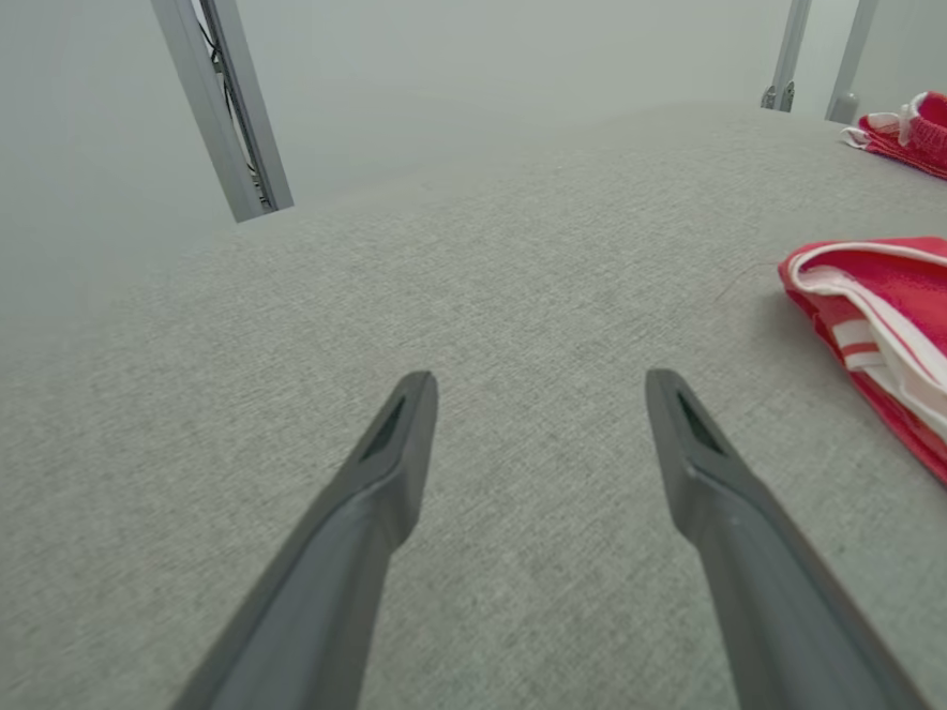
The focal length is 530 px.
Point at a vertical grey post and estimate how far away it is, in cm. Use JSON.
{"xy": [252, 199], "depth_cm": 55.8}
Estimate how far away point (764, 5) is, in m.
0.94
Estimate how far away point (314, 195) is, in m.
0.60
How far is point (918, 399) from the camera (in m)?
0.15
